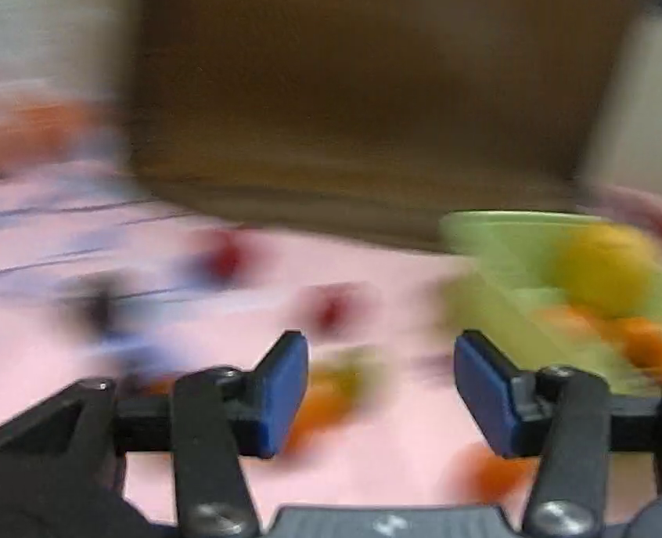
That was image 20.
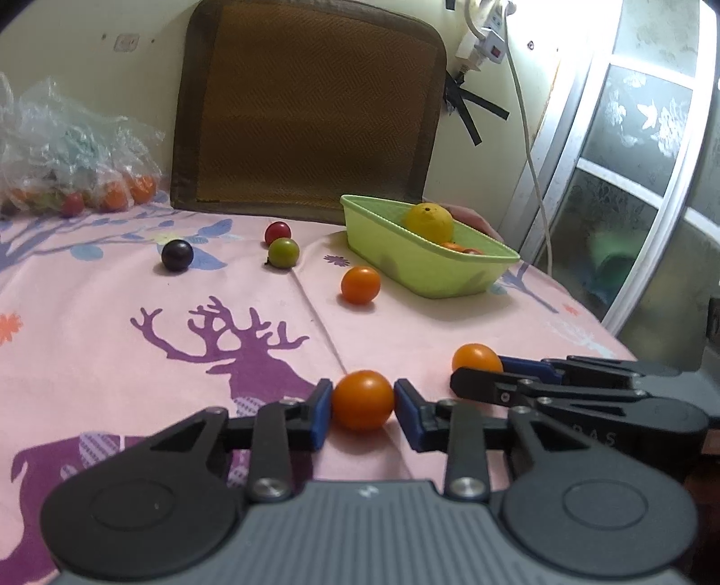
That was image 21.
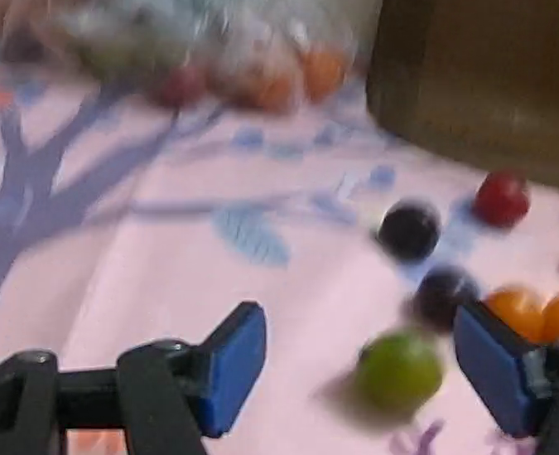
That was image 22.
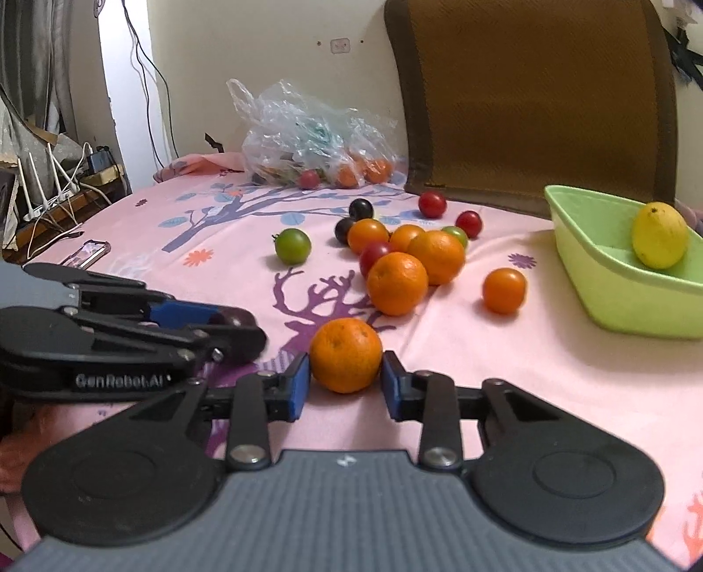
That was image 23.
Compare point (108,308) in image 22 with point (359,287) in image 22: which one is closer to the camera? point (108,308) in image 22
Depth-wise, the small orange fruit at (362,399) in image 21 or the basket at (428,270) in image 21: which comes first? the small orange fruit
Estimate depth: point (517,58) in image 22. 16.1 inches
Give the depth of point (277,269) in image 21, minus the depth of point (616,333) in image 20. -2.5 inches
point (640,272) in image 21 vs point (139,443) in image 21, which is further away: point (640,272) in image 21
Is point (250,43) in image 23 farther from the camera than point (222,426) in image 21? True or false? true
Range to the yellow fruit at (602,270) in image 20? 13.5 inches
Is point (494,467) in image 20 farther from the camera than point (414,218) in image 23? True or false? false
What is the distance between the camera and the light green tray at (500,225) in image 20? 13.4 inches
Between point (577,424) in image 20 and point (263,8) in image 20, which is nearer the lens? point (577,424) in image 20
